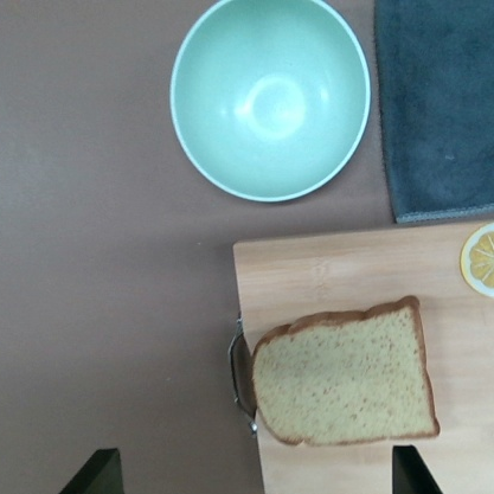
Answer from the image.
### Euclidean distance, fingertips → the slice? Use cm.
About 21.1 centimetres

